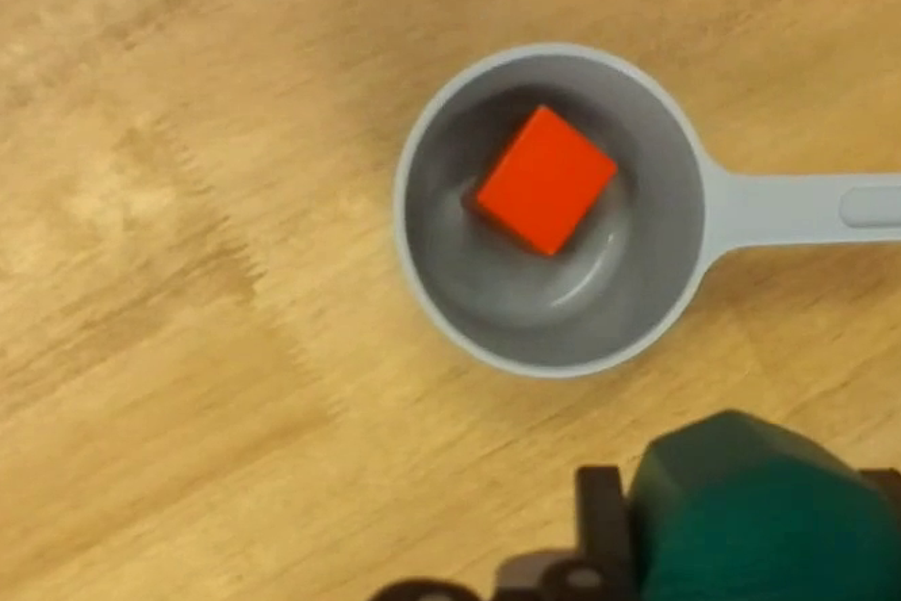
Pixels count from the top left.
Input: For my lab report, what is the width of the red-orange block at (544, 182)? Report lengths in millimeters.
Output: It's about 29 millimeters across.
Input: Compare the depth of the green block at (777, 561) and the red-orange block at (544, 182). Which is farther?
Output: Looks like the red-orange block.
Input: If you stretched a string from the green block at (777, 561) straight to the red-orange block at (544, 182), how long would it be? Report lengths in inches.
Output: Somewhere around 6.8 inches.
